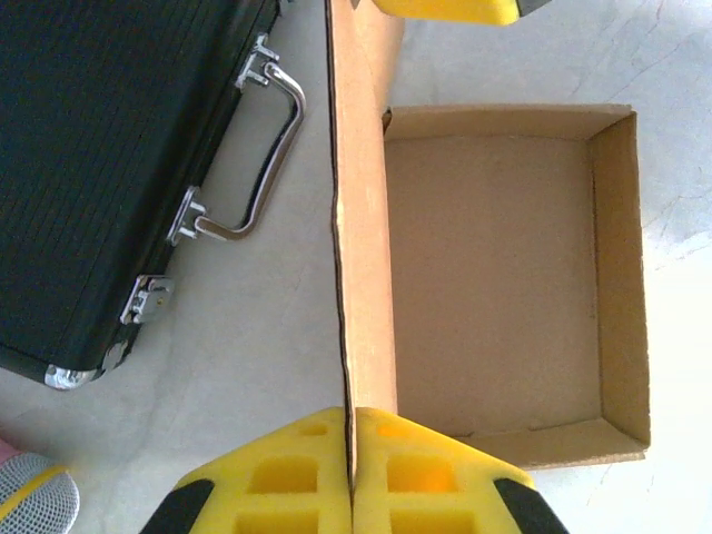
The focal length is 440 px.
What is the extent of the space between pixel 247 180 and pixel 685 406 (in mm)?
324

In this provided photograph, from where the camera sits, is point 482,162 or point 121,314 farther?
point 482,162

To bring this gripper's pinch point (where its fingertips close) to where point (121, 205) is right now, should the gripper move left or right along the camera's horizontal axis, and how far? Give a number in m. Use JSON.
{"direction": "left", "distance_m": 0.109}

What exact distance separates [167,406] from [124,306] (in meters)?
0.084

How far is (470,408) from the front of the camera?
272 mm

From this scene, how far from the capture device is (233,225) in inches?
10.61

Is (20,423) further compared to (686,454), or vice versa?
(686,454)

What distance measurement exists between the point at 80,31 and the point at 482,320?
264 mm

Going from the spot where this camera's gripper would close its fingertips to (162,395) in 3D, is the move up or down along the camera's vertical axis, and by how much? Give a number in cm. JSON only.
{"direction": "down", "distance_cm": 4.3}

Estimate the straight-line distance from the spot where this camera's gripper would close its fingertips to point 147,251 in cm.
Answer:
16.9

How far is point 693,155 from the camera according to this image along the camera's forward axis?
0.947 ft

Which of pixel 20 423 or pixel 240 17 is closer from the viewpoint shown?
pixel 240 17

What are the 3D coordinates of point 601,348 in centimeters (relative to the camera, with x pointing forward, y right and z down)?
(27.7, 16.1, 5.1)

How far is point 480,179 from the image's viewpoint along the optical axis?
274 millimetres

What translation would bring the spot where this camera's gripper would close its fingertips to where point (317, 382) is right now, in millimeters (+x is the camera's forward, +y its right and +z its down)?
(182, -21, 36)

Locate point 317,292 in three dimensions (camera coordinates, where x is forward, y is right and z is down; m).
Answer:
(0.275, -0.020, 0.015)

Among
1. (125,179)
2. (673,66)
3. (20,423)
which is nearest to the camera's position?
(125,179)

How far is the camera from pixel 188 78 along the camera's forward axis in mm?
207

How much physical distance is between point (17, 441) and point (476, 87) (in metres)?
0.361

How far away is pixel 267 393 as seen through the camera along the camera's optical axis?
27.3 cm

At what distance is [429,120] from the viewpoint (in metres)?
0.252

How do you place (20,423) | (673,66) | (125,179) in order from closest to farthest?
(125,179), (20,423), (673,66)

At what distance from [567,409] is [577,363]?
0.030 metres

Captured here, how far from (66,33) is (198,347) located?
0.177 m

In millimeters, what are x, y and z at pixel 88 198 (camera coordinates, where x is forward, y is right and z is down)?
(204, -123, -33)

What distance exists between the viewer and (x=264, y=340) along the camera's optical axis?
0.273m

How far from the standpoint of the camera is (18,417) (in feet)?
0.865
